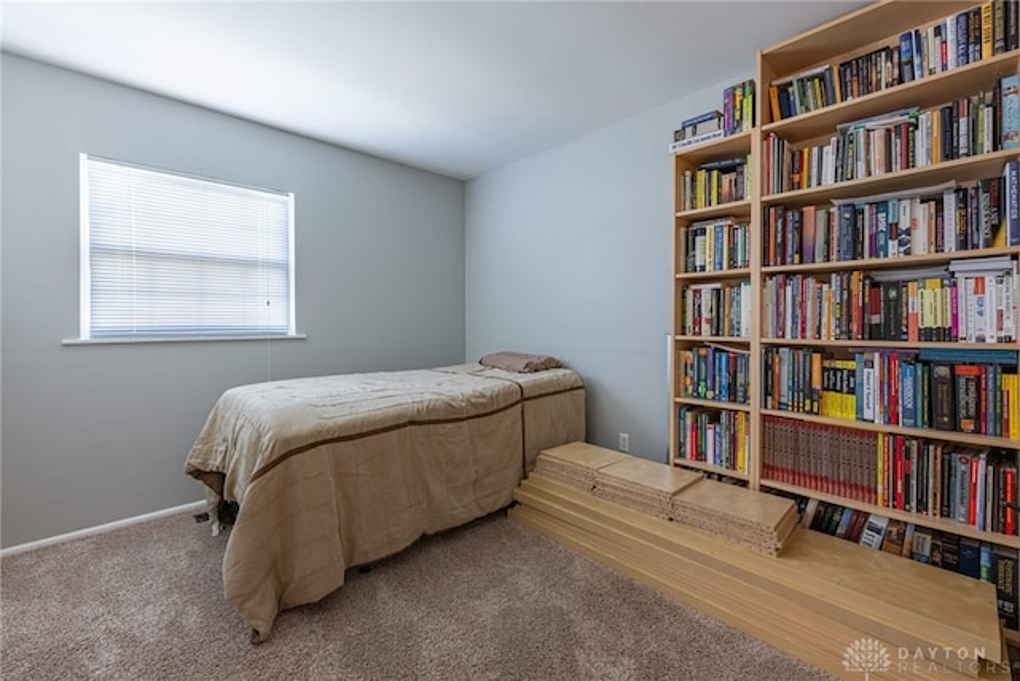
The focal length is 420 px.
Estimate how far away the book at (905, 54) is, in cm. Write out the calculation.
Opposite edges: (906, 31), (907, 81)
Actual size ≈ 19.1 cm
Size in pixels = √((907 - 906)² + (81 - 31)²) = 50 px
Distance from the camera = focal length × actual size / size in pixels = 420 × 19.1 / 50 = 160.4 cm
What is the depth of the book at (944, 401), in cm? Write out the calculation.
Opposite edges: (942, 364), (943, 430)
Actual size ≈ 23.7 cm
Size in pixels = √((943 - 942)² + (430 - 364)²) = 66 px
Distance from the camera = focal length × actual size / size in pixels = 420 × 23.7 / 66 = 150.8 cm
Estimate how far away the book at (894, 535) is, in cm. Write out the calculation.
Opposite edges: (899, 521), (891, 553)
Actual size ≈ 13.0 cm
Size in pixels = √((899 - 891)² + (553 - 521)²) = 33 px
Distance from the camera = focal length × actual size / size in pixels = 420 × 13.0 / 33 = 165.5 cm
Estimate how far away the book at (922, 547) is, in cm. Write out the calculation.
Opposite edges: (922, 528), (920, 562)
Actual size ≈ 12.8 cm
Size in pixels = √((922 - 920)² + (562 - 528)²) = 34 px
Distance from the camera = focal length × actual size / size in pixels = 420 × 12.8 / 34 = 158.1 cm
